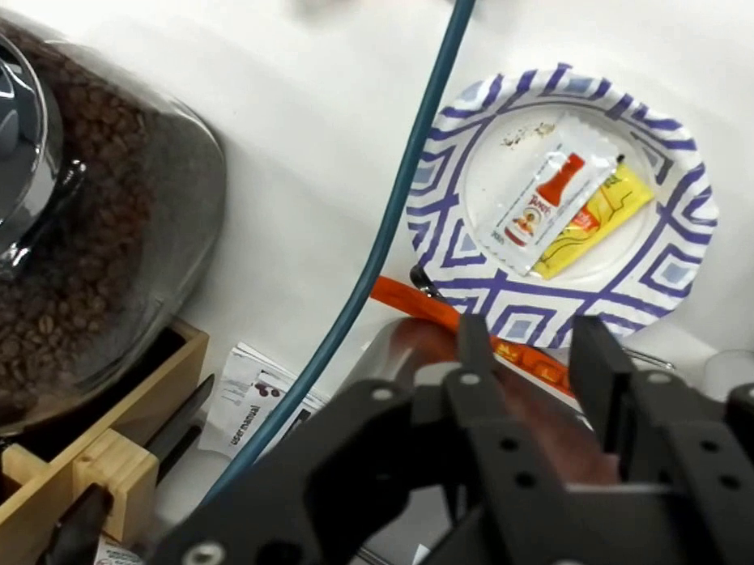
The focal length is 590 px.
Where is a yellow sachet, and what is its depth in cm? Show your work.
Position in the image: (610, 210)
Edge pixels: (554, 277), (639, 178)
Size in pixels = √((639 − 554)² + (277 − 178)²) = 130 px
Actual size ≈ 7.2 cm
Depth = focal length × actual size ÷ size in pixels = 590 × 7.2 ÷ 130 = 32.7 cm
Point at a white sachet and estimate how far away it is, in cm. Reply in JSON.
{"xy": [548, 195], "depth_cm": 31.7}
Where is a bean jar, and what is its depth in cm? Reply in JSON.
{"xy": [106, 267], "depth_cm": 29.7}
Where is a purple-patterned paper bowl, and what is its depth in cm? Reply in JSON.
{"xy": [678, 270], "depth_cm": 28.3}
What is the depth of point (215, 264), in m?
0.43
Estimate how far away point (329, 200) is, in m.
0.37
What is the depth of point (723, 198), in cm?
29.4
